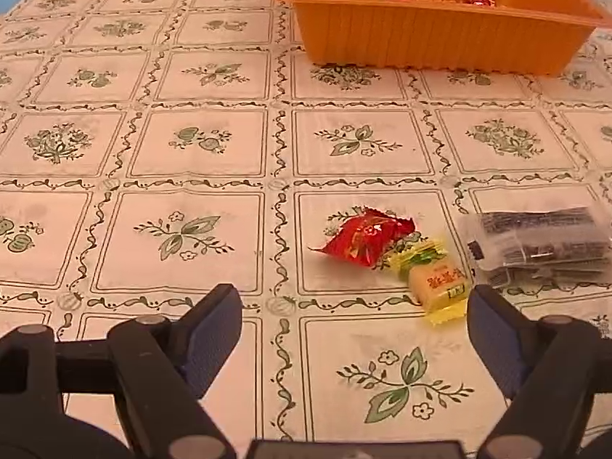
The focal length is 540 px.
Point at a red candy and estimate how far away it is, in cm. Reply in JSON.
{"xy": [364, 236], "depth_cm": 25.8}
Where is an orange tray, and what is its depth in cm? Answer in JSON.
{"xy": [541, 19], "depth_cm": 38.3}
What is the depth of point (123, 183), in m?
0.301
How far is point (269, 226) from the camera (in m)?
0.285
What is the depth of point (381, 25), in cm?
39.5
